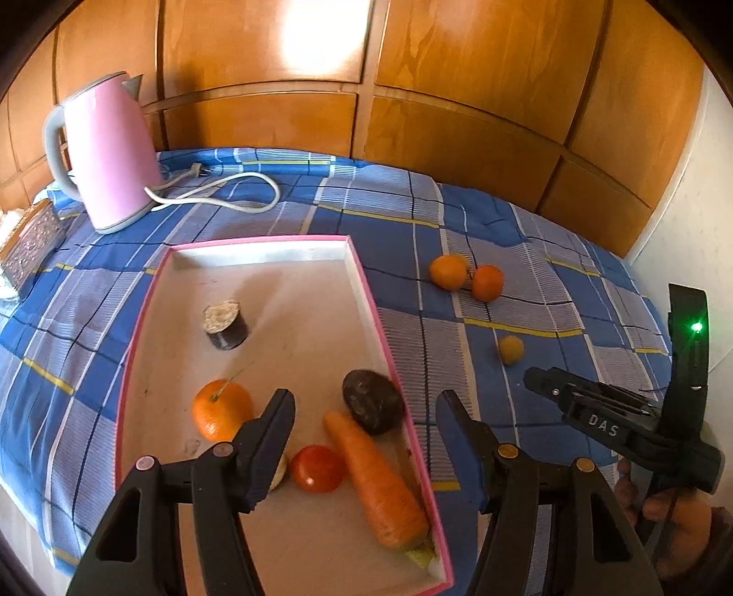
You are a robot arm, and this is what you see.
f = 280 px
Operator: 30 cm: is the spot at pixel 292,538 farther than that from the camera?
Robot: no
Operator: Depth reading at the spot at pixel 140,189 (centimeters)?
Robot: 28.0 cm
Operator: What's the length of the vector from the spot at pixel 140,189 to the spot at pixel 573,272 (centimeters)?
Robot: 68.9 cm
Operator: So how far away from us is the spot at pixel 445,126 in this picture (centimeters)?
Robot: 37.6 cm
